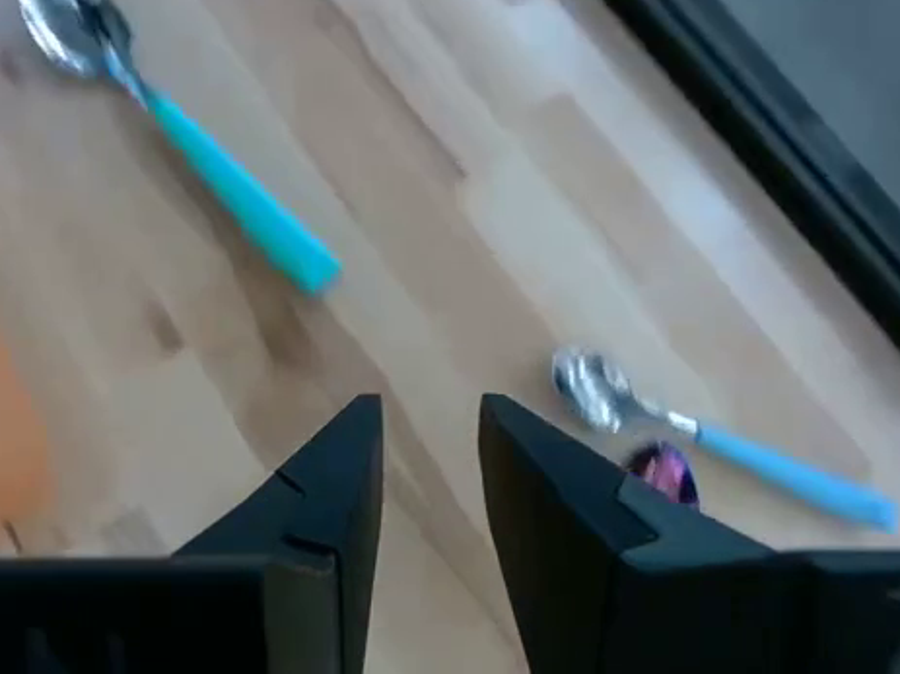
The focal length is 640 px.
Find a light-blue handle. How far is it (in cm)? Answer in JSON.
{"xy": [300, 255], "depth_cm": 25.9}
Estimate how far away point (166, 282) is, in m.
0.262
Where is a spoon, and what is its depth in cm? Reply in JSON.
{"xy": [593, 385], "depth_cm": 26.3}
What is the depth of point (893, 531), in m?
0.271
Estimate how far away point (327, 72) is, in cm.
30.3
